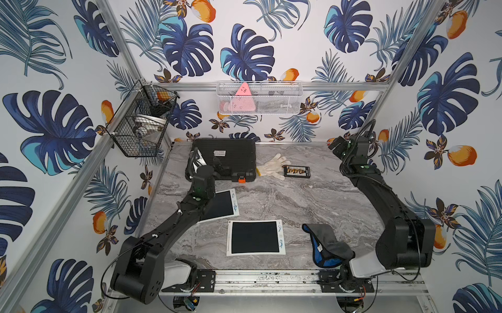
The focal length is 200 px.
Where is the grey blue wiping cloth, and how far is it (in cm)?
(328, 251), 81.3 cm
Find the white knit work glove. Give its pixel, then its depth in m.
(274, 167), 1.121 m
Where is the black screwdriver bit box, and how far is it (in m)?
(304, 172), 1.084 m
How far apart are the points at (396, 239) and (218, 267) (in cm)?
63.6
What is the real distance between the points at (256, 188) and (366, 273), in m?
0.589
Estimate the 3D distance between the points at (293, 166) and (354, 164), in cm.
45.7
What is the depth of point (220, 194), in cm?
101.8
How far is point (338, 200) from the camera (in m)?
0.994
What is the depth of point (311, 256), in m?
0.824
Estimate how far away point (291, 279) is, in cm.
77.1
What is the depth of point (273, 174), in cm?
108.1
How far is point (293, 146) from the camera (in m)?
1.239
